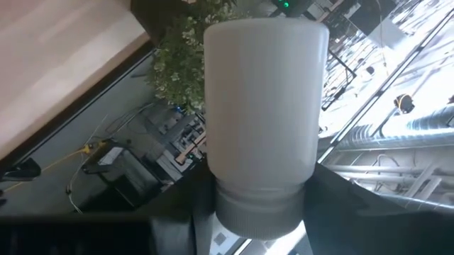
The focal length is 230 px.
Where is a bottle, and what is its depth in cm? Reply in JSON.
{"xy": [265, 52], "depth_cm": 6.8}
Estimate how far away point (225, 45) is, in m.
0.073
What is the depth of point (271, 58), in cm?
6.8
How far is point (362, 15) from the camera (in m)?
3.792
